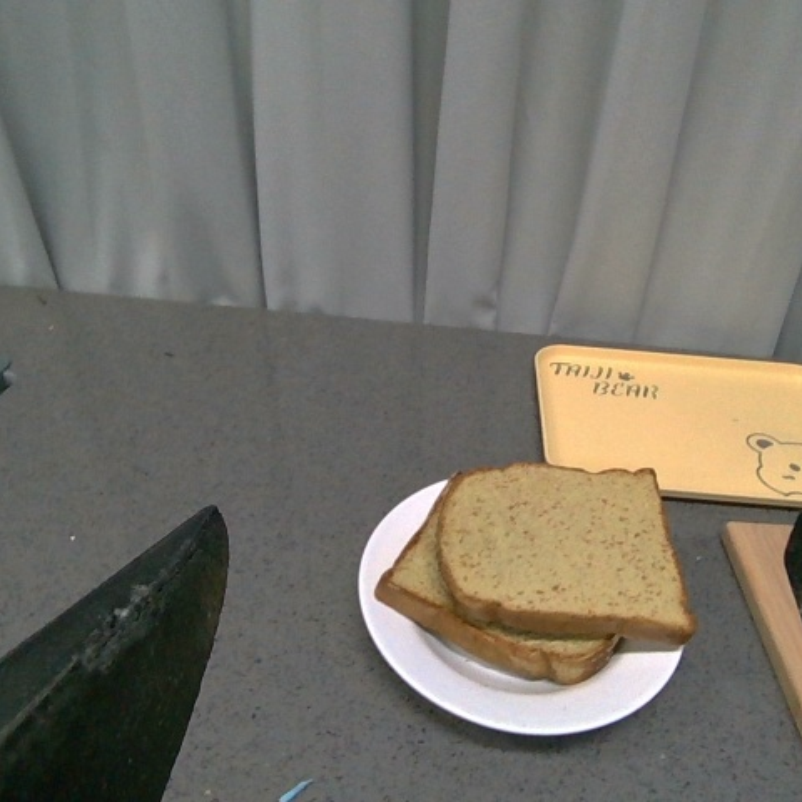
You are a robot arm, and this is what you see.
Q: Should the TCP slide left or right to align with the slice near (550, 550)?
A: I'm going with right.
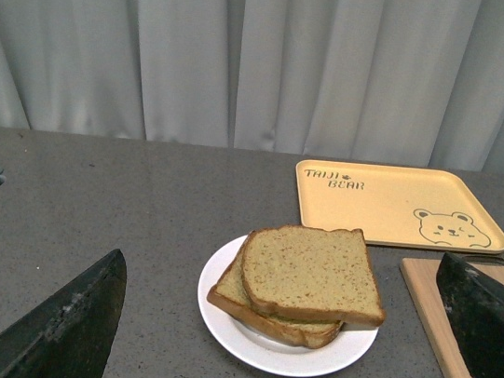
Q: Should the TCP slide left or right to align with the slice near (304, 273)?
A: I'm going with right.
